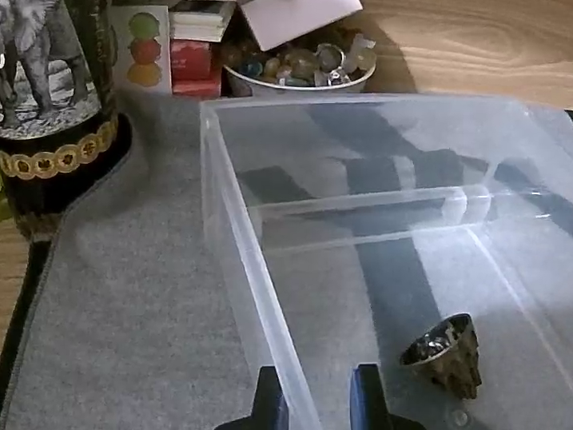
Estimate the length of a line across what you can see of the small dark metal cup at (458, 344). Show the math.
Real size ≈ 2.9 cm
Opposite edges: (434, 383), (473, 322)
Apparent size = √((473 − 434)² + (383 − 322)²) = 72 px
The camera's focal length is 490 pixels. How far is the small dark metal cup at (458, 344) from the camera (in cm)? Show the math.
Depth = focal length × real size ÷ apparent size = 490 × 2.9 ÷ 72 = 19.7 cm
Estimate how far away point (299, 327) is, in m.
0.214
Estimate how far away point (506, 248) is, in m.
0.268
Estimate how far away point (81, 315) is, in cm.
20.3
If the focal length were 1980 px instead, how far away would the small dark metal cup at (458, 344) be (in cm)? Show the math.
Depth = focal length × real size ÷ apparent size = 1980 × 2.9 ÷ 72 = 79.8 cm
